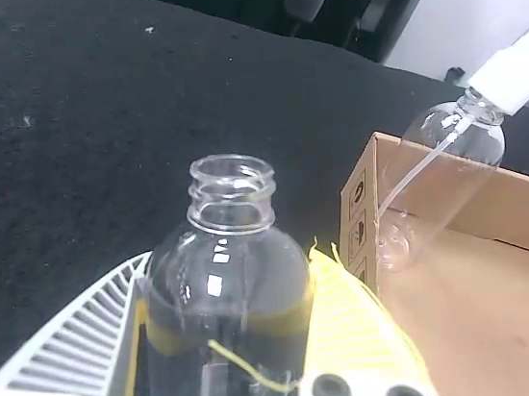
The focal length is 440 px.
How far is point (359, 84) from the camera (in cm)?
38.3
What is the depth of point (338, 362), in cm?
8.5
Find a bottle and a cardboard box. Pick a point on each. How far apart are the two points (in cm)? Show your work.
Bottle: at (450, 149), depth ≈ 19.3 cm
Cardboard box: at (461, 301), depth ≈ 25.2 cm
Gap across the image ≈ 9.1 cm
Depth gap = 25.2 - 19.3 = 5.9 cm
Straight-line distance = √(gap across the image² + depth gap²) = √(9.1² + 5.9²) = 10.8 cm
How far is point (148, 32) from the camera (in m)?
0.38
